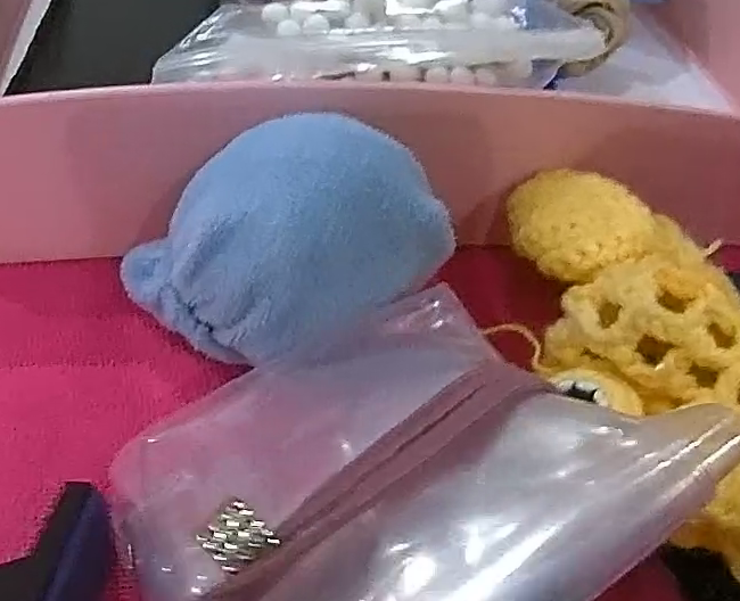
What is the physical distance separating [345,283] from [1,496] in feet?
0.27

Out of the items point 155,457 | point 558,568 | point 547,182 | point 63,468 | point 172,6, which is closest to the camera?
point 558,568

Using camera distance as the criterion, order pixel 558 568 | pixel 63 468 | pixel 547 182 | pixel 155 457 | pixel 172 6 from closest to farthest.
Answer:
pixel 558 568, pixel 155 457, pixel 63 468, pixel 547 182, pixel 172 6

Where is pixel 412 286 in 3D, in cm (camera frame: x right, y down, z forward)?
(0.8, -0.3, 12.9)

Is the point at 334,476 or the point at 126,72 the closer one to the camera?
the point at 334,476

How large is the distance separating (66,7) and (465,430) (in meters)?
0.18

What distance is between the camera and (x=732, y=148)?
0.551 feet

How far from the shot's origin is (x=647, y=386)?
121mm

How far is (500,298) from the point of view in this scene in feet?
0.57

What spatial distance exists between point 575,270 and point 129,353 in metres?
0.10

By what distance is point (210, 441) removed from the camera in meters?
0.11

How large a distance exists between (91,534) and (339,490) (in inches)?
1.50

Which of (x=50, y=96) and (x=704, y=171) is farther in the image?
(x=704, y=171)

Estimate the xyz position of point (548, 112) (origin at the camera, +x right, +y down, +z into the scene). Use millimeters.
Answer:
(40, -42, 152)

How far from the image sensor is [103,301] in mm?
159

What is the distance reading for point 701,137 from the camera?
6.44 inches

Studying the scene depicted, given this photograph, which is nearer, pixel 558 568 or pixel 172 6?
pixel 558 568

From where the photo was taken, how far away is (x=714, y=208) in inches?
7.17

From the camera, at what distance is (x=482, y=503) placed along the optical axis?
3.73 inches

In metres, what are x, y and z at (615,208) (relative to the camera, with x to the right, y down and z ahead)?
(0.054, -0.020, 0.148)

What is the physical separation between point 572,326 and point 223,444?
0.227ft

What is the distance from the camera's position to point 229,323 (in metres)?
0.12
